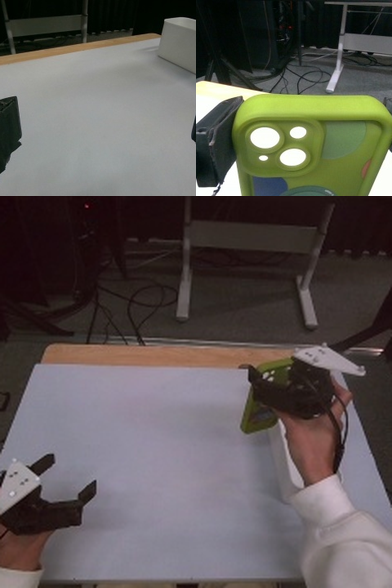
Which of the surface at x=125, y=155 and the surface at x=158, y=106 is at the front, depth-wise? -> The surface at x=125, y=155 is nearer.
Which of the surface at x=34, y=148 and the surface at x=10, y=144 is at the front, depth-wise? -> The surface at x=10, y=144 is nearer.
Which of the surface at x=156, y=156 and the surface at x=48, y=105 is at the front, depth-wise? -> The surface at x=156, y=156 is nearer.
